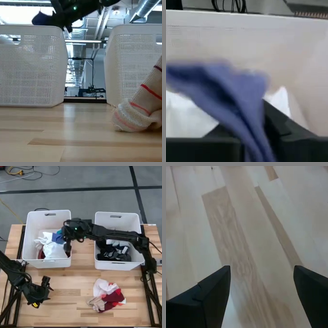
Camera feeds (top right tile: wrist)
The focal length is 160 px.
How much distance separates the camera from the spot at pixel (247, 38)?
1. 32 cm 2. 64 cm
1
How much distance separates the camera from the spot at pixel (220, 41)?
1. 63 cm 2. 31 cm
2
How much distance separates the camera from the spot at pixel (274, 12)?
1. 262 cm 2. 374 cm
1
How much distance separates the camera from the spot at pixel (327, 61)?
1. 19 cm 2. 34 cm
2
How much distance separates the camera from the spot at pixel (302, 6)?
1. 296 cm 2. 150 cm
1
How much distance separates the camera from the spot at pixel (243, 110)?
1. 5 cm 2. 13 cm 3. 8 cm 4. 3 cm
3
